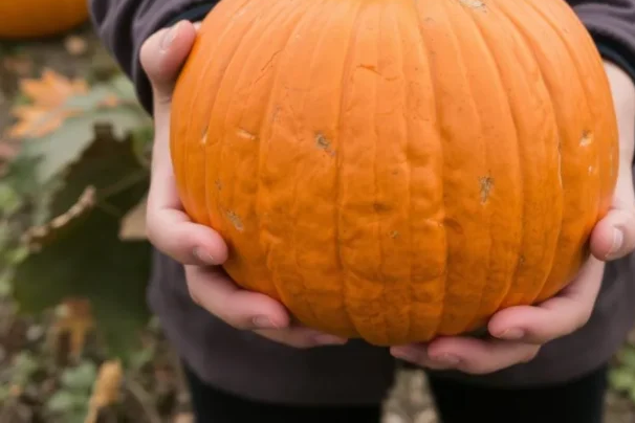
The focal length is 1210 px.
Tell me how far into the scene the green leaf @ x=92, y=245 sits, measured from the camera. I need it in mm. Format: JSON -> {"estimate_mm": 948}
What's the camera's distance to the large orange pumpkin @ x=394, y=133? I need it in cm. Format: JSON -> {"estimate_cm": 53.5}
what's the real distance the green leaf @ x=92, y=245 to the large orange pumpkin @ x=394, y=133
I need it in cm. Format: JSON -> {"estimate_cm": 48.7}
